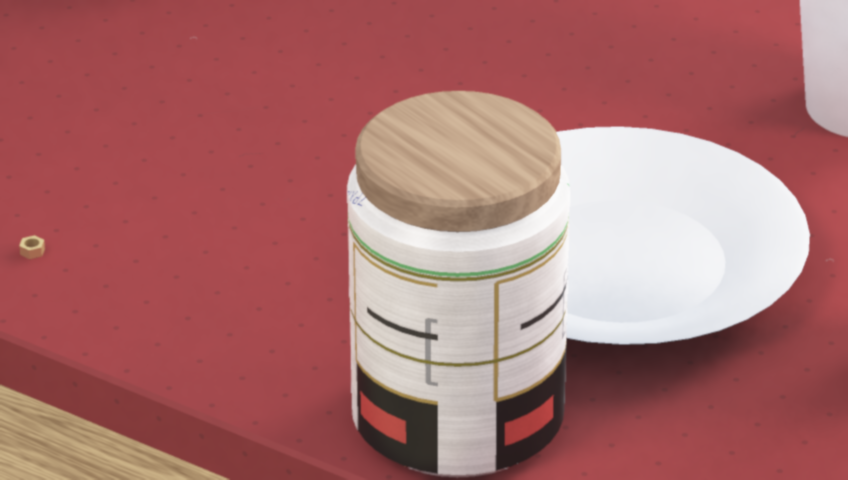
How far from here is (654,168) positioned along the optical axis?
1.579 meters

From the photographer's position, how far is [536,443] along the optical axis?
142.1 centimetres

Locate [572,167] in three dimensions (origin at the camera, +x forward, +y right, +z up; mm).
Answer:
(1580, 66, 32)

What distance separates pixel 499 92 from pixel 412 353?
0.964 feet

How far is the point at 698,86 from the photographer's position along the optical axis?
5.431 feet

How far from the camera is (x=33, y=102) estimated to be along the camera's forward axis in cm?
164.7

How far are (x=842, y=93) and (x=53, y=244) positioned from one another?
36.1 cm

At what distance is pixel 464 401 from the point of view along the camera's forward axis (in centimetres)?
139.2

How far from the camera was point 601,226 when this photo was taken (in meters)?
1.557

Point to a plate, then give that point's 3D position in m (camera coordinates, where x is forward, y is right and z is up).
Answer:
(672,236), at (1.550, 0.108, 0.002)

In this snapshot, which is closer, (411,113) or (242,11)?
(411,113)

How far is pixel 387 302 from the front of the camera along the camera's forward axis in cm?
137.7

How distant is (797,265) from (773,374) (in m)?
0.055

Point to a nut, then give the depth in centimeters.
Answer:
(32, 247), 154.4 centimeters

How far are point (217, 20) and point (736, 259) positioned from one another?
1.024 ft

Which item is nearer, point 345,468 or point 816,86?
point 345,468

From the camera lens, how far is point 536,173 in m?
1.358

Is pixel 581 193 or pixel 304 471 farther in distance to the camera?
pixel 581 193

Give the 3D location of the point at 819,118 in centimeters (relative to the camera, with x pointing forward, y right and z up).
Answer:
(162.6, 18.1, 5.6)
